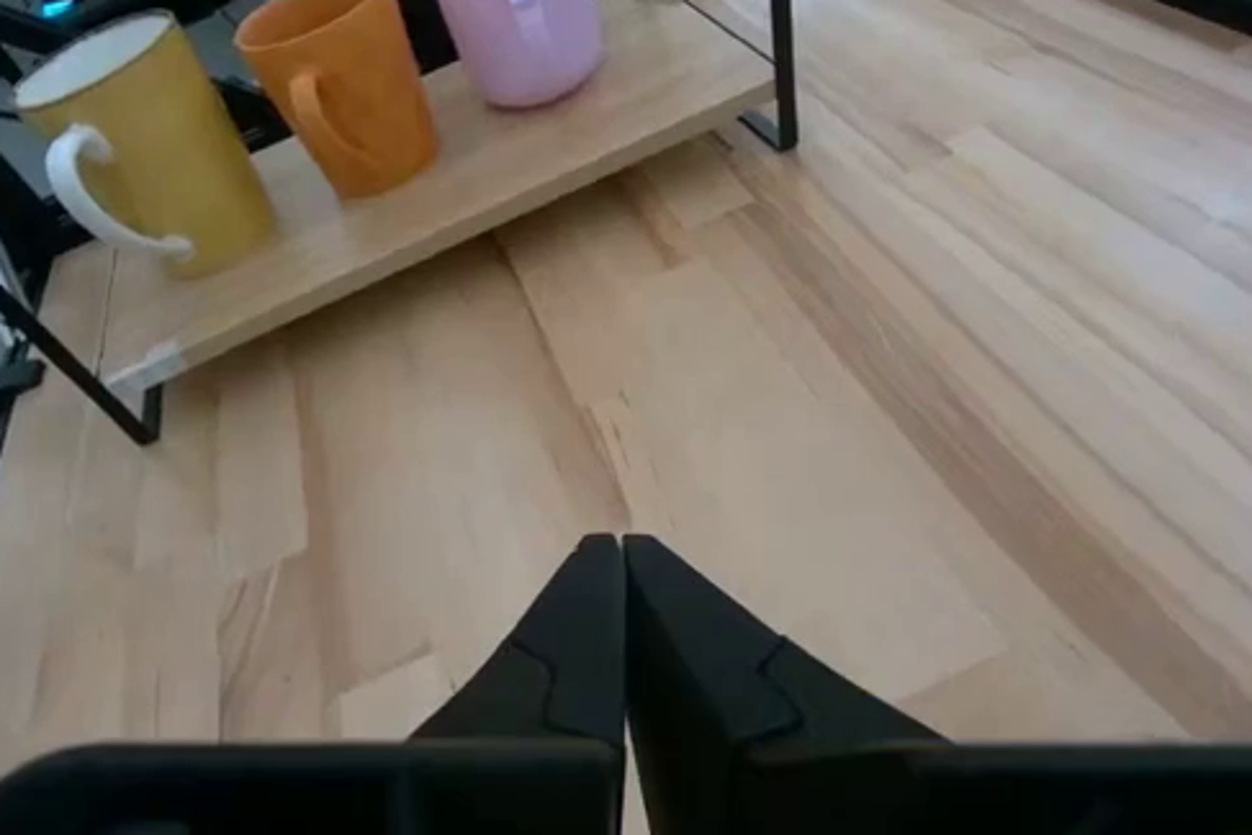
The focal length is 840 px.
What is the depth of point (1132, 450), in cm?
29.7
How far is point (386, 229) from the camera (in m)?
0.458
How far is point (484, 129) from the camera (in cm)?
49.7
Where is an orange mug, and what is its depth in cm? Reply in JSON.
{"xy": [320, 42], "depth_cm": 41.2}
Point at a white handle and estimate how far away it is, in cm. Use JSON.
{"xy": [80, 140], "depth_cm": 39.9}
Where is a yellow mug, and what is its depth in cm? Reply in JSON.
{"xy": [155, 183], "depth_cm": 43.4}
